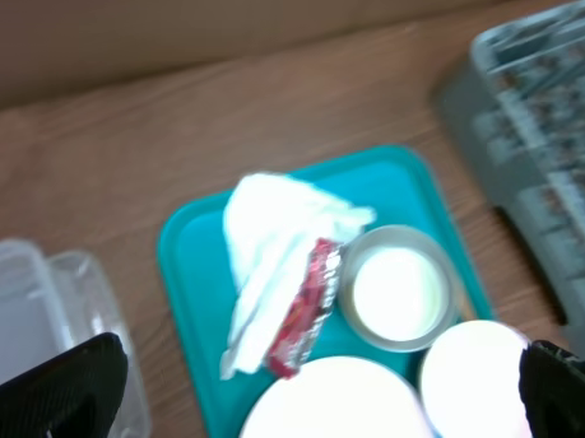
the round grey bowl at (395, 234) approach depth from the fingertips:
11 in.
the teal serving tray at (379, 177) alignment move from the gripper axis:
Right 2 in; down 4 in.
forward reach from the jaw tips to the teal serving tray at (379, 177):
15 in.
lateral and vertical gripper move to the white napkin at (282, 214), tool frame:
Left 2 in; down 5 in.
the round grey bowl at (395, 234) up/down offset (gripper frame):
Down 5 in.
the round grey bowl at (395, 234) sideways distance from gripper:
Right 3 in.
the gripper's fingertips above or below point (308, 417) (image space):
Above.
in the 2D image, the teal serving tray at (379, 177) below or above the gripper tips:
Above.
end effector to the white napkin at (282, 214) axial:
12 in.
